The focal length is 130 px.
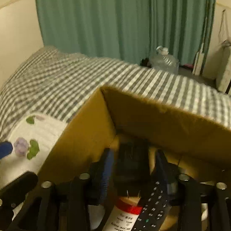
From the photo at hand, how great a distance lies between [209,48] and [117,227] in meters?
2.018

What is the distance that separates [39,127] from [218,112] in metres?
0.385

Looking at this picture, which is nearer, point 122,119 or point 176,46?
point 122,119

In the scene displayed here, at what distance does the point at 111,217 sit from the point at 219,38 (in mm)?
1997

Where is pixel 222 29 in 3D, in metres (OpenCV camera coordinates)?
(1.304, -1.137, 0.956)

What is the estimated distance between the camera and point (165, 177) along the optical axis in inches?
2.79

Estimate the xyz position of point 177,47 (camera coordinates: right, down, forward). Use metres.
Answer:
(0.902, -1.055, 1.623)

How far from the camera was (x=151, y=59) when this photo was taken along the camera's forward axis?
1.327 meters

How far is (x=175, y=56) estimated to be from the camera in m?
1.745

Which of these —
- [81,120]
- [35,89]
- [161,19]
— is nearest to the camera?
[81,120]

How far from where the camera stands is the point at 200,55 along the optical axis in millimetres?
1431

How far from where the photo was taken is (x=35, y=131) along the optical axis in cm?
24.7

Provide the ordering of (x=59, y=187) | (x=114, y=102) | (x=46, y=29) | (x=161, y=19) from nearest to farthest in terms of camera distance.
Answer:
(x=59, y=187), (x=114, y=102), (x=46, y=29), (x=161, y=19)

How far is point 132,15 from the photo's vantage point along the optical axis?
1.224 m

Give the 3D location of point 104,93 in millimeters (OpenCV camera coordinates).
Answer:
(-13, -26, 153)

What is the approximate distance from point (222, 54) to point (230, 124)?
1.733 metres

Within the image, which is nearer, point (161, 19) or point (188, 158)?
point (188, 158)

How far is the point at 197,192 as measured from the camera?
0.052 m

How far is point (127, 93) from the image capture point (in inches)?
5.36

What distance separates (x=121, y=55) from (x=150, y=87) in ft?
4.283

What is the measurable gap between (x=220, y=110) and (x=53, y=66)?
1.800ft

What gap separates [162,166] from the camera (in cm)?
8.1
